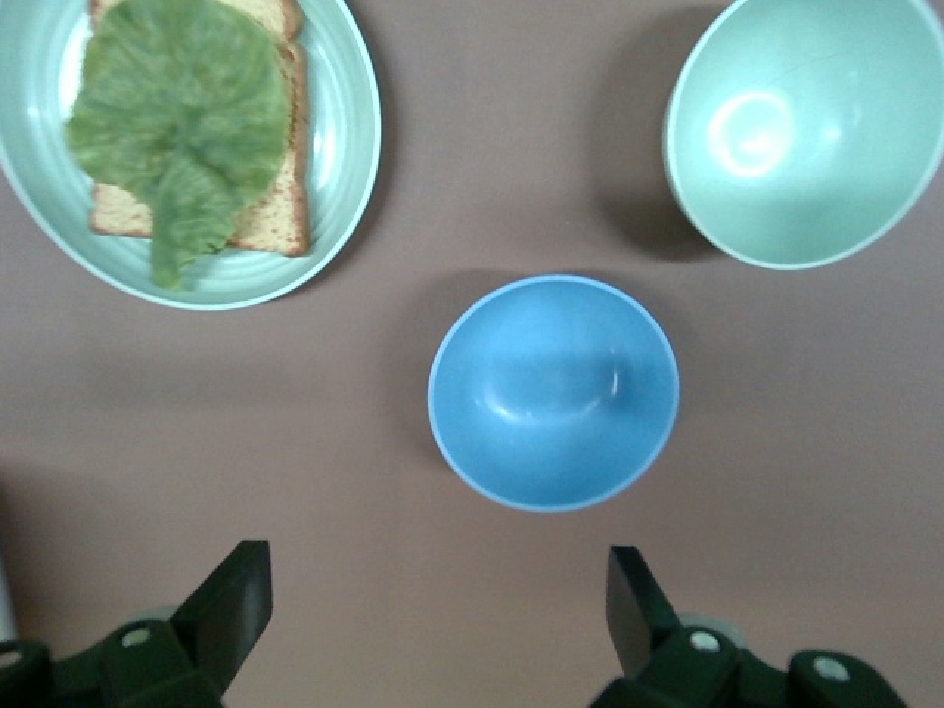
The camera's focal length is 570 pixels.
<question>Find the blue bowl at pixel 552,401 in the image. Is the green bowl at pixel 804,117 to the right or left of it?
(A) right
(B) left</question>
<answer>(A) right</answer>
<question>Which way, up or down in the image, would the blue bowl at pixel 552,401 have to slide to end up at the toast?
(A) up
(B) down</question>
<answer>(A) up</answer>
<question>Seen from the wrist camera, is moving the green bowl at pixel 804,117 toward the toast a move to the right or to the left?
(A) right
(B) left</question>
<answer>(B) left</answer>
